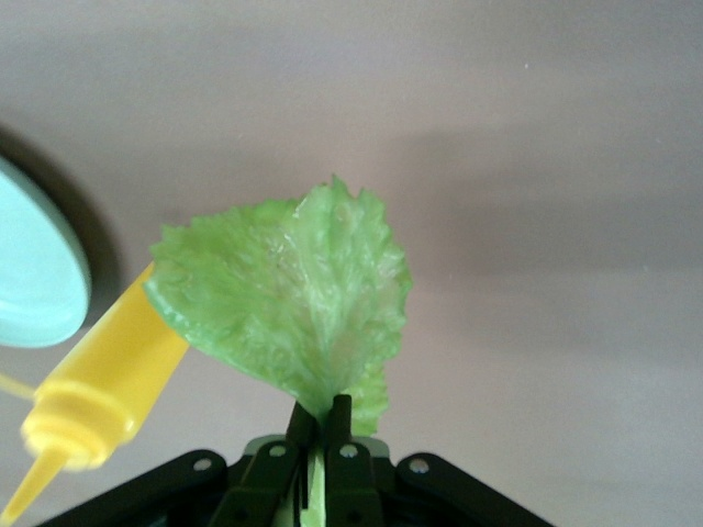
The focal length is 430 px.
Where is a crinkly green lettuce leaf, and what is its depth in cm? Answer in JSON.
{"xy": [289, 290], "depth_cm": 14.3}
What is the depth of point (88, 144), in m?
0.266
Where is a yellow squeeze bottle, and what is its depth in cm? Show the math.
Position in the image: (99, 395)
Endpoints: (52, 372), (126, 440)
Apparent size = sqrt((126 - 52)**2 + (440 - 372)**2) = 100 px
Physical size ~ 4.5 cm
Distance from the camera = focal length * physical size / apparent size = 430 * 4.5 / 100 = 19.4 cm
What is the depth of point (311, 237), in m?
0.152
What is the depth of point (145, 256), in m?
0.312
